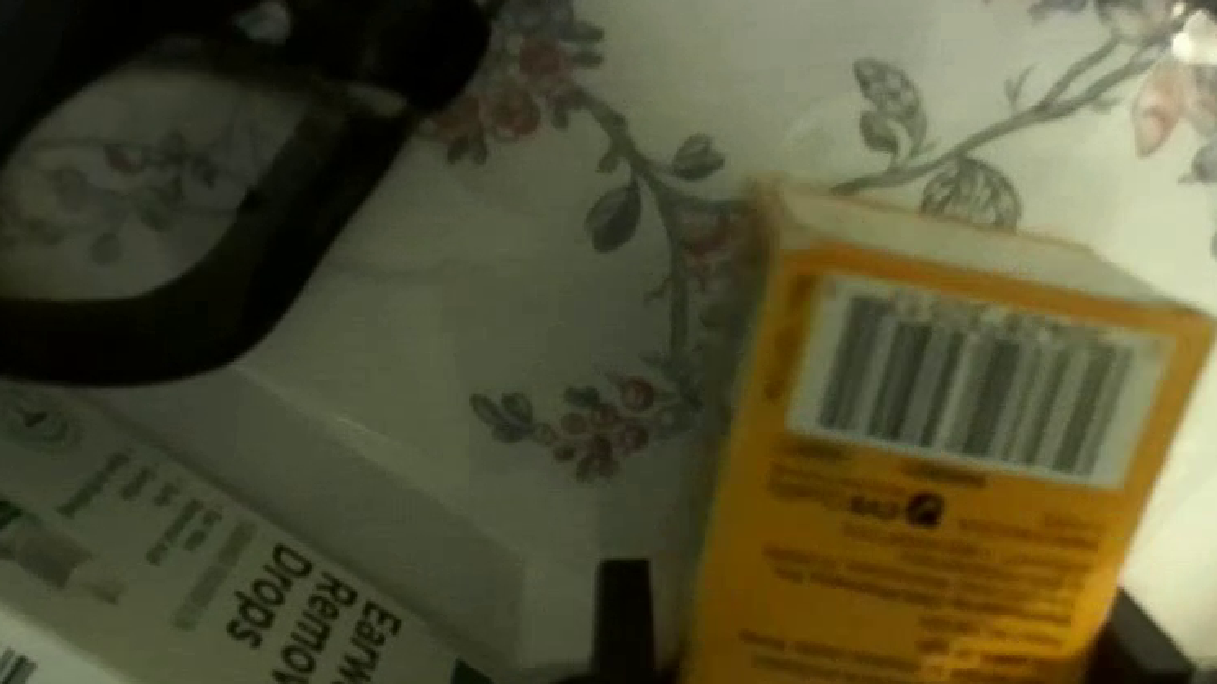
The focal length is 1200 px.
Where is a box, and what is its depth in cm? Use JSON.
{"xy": [939, 568], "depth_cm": 13.7}
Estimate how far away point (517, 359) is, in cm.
17.6
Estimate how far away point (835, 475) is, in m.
0.133
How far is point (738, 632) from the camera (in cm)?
14.1
